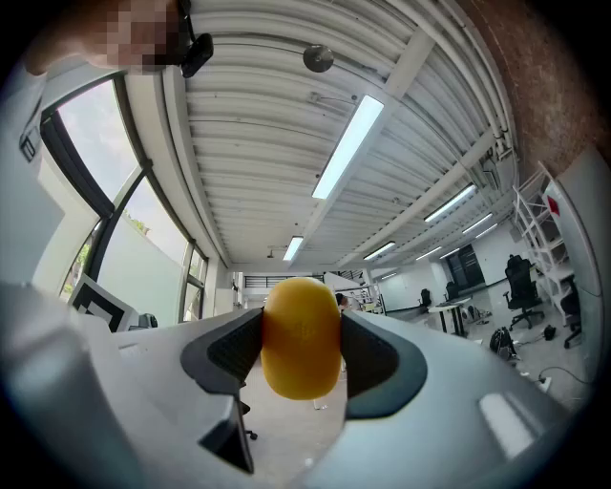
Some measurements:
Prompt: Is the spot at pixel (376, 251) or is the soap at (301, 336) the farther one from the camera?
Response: the spot at pixel (376, 251)

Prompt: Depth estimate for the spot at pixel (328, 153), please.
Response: 1.39 m

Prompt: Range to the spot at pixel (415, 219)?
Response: 2.78 m

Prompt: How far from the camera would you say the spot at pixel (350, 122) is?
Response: 0.83 m

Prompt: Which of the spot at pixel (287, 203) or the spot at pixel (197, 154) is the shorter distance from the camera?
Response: the spot at pixel (197, 154)

